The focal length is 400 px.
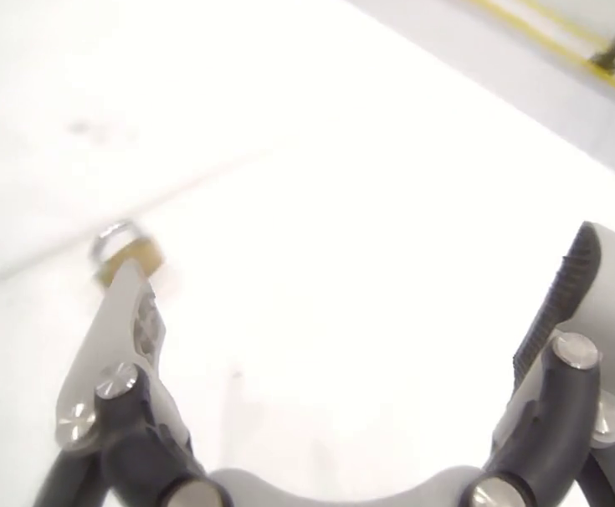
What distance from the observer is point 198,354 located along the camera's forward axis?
0.29 meters

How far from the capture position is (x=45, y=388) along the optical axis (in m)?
0.27

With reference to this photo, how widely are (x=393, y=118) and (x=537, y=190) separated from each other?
17.1cm

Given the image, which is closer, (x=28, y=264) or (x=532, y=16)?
(x=28, y=264)

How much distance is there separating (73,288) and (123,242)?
0.153ft

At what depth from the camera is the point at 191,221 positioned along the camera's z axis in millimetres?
342

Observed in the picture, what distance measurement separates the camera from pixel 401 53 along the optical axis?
0.49 metres

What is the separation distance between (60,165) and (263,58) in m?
0.24

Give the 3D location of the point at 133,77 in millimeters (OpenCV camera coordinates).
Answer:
(-179, -181, 425)

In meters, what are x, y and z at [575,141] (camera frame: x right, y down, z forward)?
(0.974, -0.409, 1.334)

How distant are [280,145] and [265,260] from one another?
12.7 centimetres

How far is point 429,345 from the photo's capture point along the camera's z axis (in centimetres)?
30.1

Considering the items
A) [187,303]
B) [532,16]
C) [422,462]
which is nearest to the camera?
[422,462]

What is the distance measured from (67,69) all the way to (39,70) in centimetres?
2.5

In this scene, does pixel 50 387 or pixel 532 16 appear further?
pixel 532 16

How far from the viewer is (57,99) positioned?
400mm

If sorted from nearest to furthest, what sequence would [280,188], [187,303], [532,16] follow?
[187,303], [280,188], [532,16]

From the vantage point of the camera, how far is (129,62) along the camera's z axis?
0.44 metres

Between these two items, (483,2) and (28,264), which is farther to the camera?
(483,2)

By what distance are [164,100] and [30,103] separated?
0.391 feet

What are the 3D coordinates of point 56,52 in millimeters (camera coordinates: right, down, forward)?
(-264, -211, 436)

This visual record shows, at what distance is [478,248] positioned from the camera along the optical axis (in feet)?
1.14

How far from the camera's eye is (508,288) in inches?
12.96
